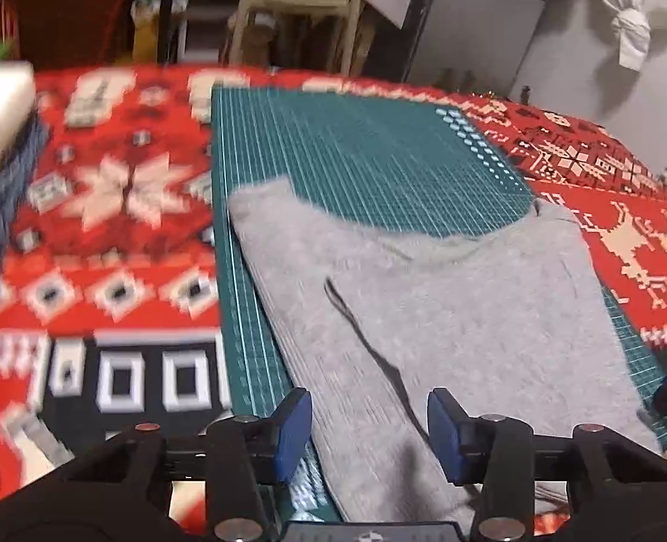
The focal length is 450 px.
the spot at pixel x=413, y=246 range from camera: 11.1 inches.
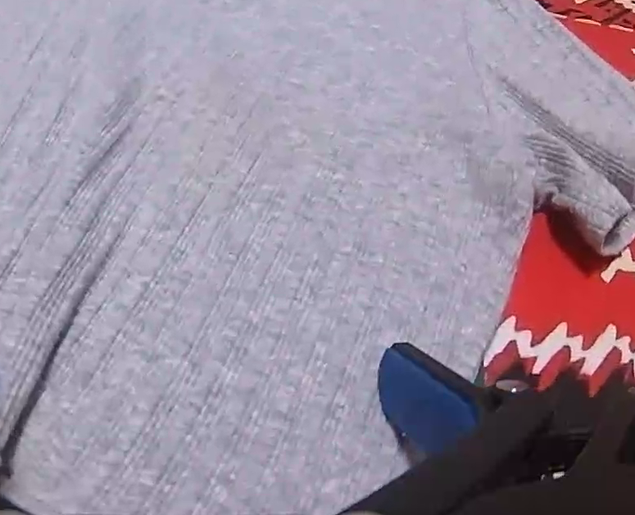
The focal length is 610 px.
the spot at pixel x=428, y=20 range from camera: 10.9 inches.
